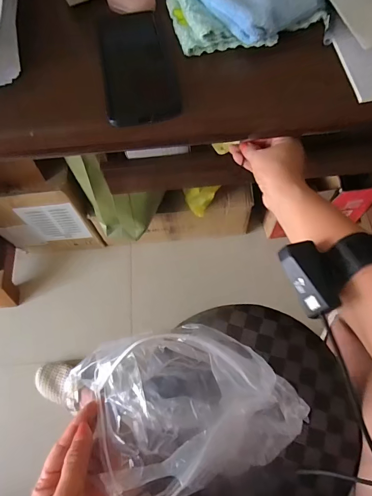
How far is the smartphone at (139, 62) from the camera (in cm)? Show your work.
Opposite edges: (133, 13), (147, 124)
True span across the line of sight: about 13.4 cm
Apparent span = sqrt((147 - 133)^2 + (124 - 13)^2) = 112 px
Focal length: about 340 px
Distance = focal length * true span / apparent span = 340 * 13.4 / 112 = 40.7 cm
